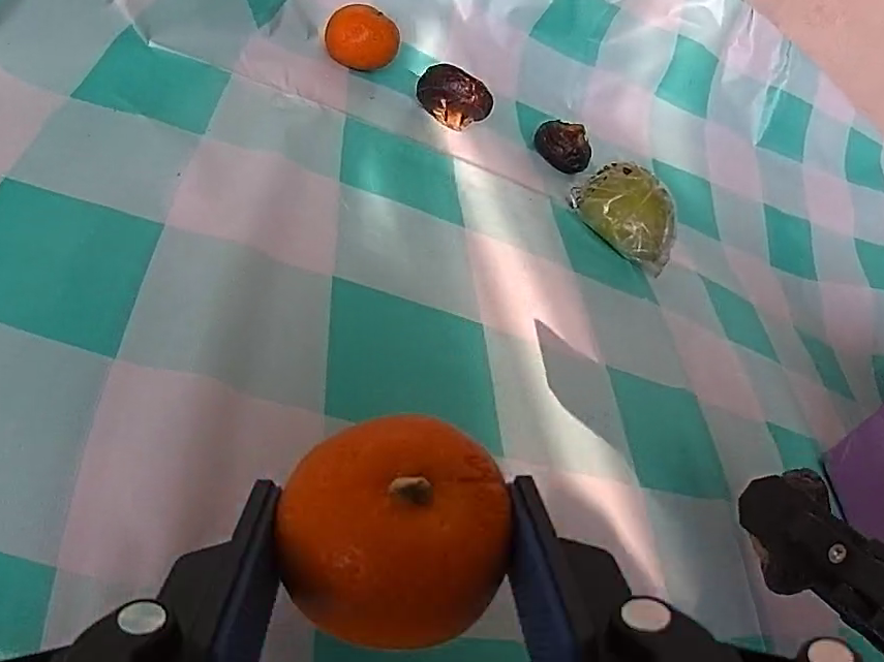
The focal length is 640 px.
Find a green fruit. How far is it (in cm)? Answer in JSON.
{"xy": [620, 199], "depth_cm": 30.7}
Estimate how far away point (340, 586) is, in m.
0.10
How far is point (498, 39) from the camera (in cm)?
39.2
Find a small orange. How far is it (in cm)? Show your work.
Location: (391, 521)
Opposite edges: (276, 532), (510, 532)
Size in the image = 510 - 276 = 234 px
Actual size: about 3.9 cm
Distance = focal length * actual size / size in the image = 640 * 3.9 / 234 = 10.7 cm
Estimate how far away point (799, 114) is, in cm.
44.9
